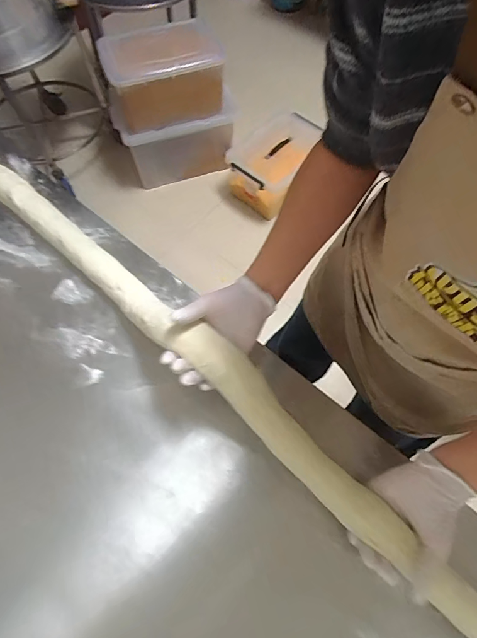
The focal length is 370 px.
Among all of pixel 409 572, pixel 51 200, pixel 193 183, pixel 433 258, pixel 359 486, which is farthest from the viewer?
pixel 193 183

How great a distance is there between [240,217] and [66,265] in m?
1.108

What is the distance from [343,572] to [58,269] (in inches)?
23.97

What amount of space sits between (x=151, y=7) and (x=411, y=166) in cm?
152.3

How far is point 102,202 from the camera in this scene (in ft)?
6.121

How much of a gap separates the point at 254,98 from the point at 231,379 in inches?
60.06

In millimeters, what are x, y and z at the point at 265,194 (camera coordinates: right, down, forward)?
(108, -505, 1452)

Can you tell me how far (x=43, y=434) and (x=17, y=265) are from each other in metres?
0.297

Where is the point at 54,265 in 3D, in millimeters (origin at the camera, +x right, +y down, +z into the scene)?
(-318, -94, 623)

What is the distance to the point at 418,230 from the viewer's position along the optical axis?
300mm

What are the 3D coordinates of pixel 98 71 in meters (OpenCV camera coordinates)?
(-0.715, -1.263, 1.779)

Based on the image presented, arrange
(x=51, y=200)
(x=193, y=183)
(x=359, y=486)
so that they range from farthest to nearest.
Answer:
(x=193, y=183), (x=51, y=200), (x=359, y=486)

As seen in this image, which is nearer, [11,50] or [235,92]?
[11,50]

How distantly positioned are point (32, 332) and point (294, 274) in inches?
16.73

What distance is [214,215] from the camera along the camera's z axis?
161.1 centimetres

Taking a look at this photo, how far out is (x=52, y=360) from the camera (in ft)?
1.852

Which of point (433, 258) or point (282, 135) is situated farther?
point (282, 135)

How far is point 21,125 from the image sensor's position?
163.9 centimetres

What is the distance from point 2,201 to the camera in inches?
25.78

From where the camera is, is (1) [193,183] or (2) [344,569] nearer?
(2) [344,569]

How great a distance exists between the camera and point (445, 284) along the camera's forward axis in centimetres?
30.0

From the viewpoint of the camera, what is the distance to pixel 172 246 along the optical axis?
1.572 metres

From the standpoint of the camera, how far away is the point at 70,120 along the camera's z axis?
169.1 cm
